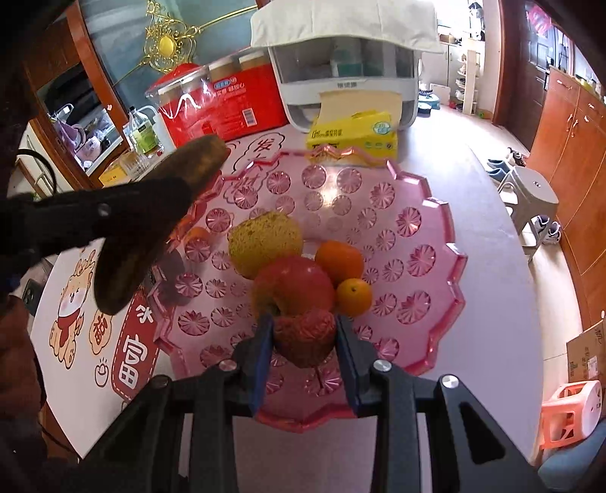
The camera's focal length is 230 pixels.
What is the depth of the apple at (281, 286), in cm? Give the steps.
Actual size ≈ 6.2 cm
Opposite edges: (251, 291), (330, 280)
Size in the image = √((330 − 251)² + (291 − 280)²) = 80 px
Distance from the camera = focal length × actual size ÷ size in the image = 230 × 6.2 ÷ 80 = 17.8 cm
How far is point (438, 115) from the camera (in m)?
0.40
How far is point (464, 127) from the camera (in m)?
1.65
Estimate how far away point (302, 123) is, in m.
0.40
